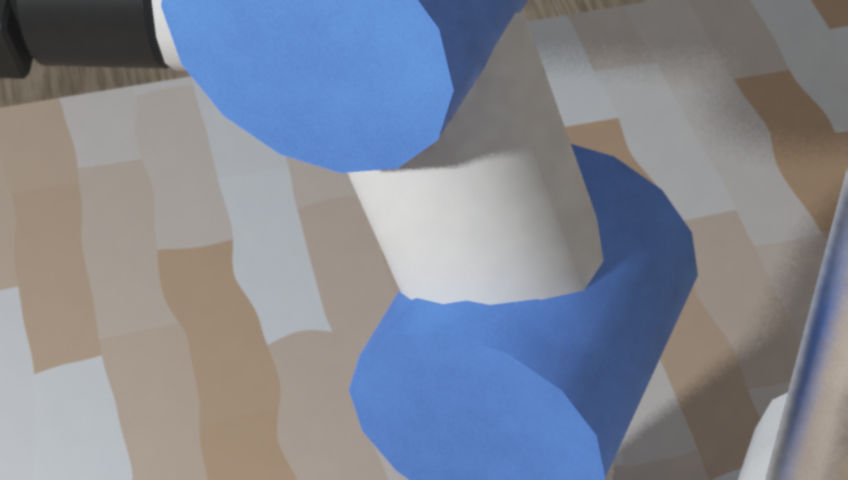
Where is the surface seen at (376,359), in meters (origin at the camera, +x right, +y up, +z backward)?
(-0.013, -0.033, -0.496)

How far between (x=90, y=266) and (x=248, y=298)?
72 mm

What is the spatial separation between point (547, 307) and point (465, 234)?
0.034 meters

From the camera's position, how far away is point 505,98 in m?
0.454

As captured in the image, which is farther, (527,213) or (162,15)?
(162,15)

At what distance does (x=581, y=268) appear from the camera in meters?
0.491

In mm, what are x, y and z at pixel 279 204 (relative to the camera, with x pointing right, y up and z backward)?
(-64, 16, -793)

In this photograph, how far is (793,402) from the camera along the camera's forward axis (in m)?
0.427

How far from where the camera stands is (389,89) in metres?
0.423

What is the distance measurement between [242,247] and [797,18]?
1.010 feet

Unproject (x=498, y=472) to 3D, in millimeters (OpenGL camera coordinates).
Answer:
(21, -66, -508)

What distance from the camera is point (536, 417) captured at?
48.4 cm

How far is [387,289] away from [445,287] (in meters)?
0.274

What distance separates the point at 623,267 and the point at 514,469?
0.065 m

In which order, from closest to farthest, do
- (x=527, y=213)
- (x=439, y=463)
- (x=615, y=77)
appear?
(x=527, y=213) → (x=439, y=463) → (x=615, y=77)

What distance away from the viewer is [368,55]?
1.373 feet

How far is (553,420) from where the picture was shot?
48.2 centimetres

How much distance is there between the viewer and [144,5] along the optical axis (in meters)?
0.541

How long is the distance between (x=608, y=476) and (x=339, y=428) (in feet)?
0.570

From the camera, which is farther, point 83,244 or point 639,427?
point 83,244

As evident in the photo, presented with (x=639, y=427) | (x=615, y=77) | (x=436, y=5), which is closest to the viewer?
(x=436, y=5)

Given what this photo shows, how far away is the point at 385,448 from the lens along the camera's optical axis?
523 mm

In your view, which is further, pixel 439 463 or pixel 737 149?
pixel 737 149
